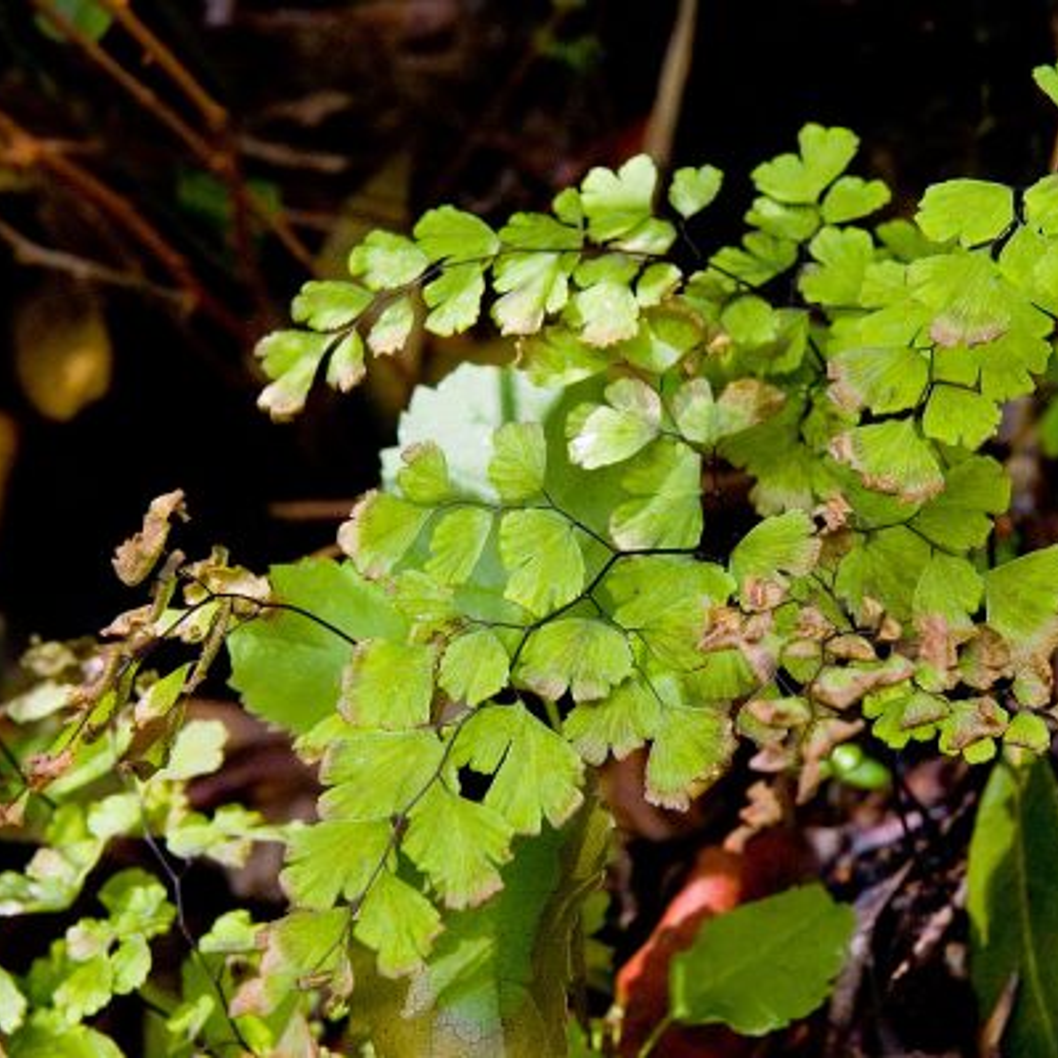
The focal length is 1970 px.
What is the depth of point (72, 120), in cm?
70.7
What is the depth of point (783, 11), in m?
0.690
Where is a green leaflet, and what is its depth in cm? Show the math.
Position in the image: (762, 963)
Opposite edges: (672, 1008), (855, 913)
Span in pixels = sqrt((855 - 672)^2 + (1008 - 913)^2) = 206 px
Actual span: about 5.3 cm
Depth = focal length * actual span / span in pixels = 1970 * 5.3 / 206 = 50.7 cm
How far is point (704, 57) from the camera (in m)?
0.705
